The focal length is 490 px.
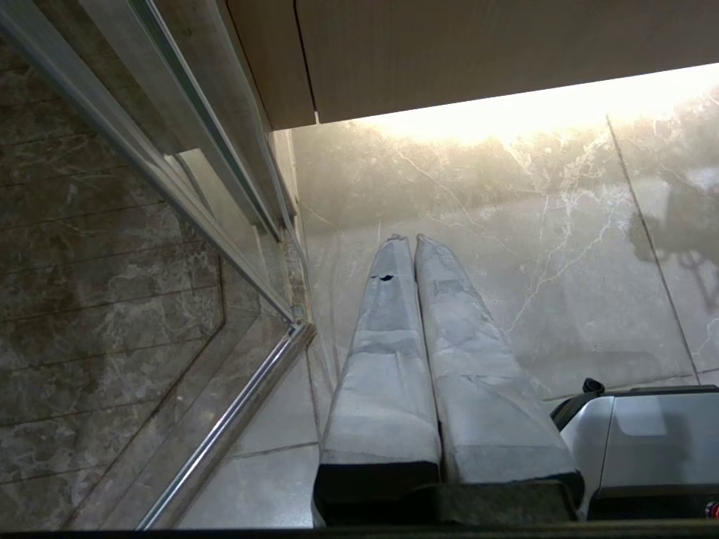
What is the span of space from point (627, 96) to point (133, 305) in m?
0.697

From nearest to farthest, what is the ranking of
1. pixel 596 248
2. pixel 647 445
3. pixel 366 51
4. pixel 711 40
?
1. pixel 647 445
2. pixel 366 51
3. pixel 711 40
4. pixel 596 248

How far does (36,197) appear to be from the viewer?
635 millimetres

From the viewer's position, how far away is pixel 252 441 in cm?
56.0

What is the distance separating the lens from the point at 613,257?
599mm

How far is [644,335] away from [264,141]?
48.4cm

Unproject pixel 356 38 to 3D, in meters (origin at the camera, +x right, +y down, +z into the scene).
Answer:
(-0.002, -0.194, 0.412)

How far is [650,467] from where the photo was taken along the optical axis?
372 mm

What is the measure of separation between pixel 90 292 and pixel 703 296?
743mm

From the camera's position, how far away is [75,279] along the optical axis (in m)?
0.603

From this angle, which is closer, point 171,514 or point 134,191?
point 171,514

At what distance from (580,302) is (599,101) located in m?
0.282

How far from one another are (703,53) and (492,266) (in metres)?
0.317

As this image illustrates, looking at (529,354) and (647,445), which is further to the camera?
(529,354)

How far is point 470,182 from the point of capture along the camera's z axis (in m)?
0.638

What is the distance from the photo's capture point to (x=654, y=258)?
1.959ft

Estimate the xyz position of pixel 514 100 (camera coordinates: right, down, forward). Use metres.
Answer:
(0.212, -0.231, 0.665)

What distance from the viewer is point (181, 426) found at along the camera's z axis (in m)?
0.552

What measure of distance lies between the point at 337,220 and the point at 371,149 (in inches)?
4.30

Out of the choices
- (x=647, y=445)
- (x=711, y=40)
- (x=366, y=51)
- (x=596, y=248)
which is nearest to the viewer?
(x=647, y=445)

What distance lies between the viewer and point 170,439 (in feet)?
1.797

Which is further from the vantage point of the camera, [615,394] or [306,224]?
[306,224]

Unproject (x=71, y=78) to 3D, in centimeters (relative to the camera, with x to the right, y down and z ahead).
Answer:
(-10.3, -6.9, 17.7)
